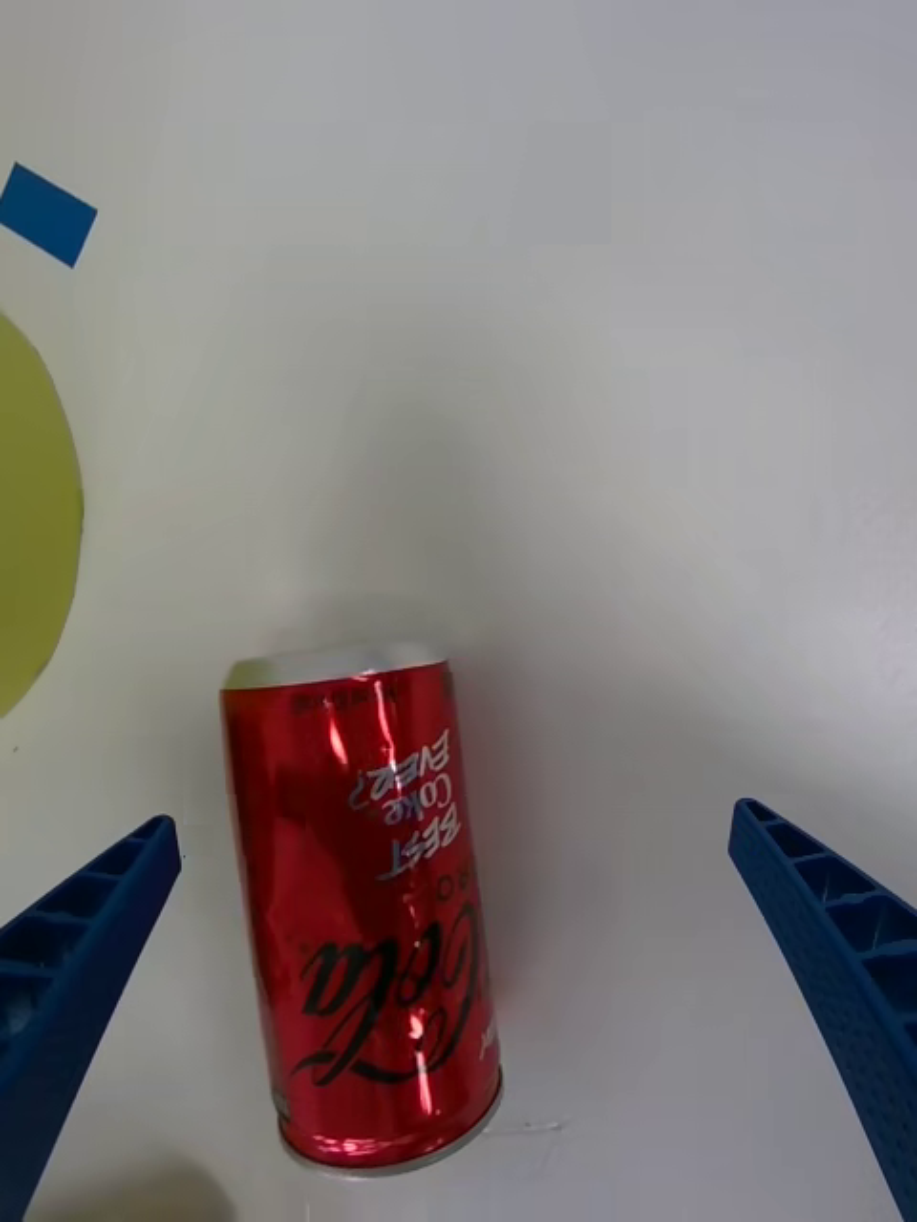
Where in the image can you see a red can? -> x=365, y=907
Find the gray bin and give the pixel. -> I can't tell, because I don't see any gray bin.
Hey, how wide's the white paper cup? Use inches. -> There isn't a white paper cup in this view.
